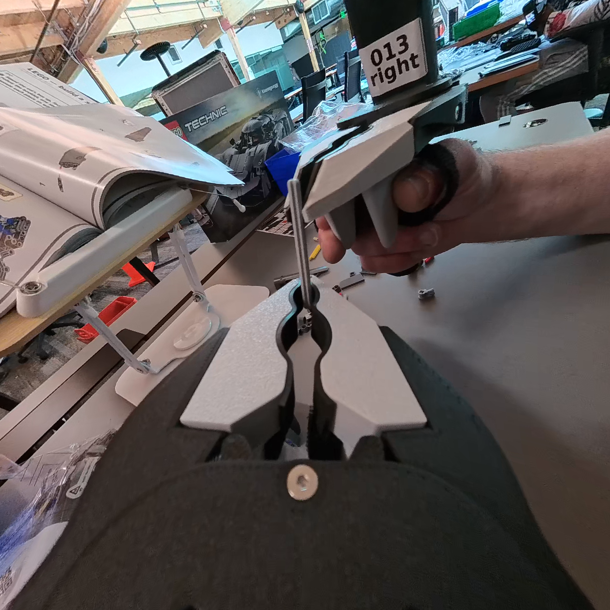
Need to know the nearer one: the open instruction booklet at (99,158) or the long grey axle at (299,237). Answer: the long grey axle
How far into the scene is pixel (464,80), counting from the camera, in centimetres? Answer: approximately 134.8 cm
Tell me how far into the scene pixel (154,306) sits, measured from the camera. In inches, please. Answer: approximately 20.7 in
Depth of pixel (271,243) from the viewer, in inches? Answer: approximately 21.1 in
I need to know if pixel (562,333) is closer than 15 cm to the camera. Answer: no
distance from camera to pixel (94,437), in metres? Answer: approximately 0.295 m
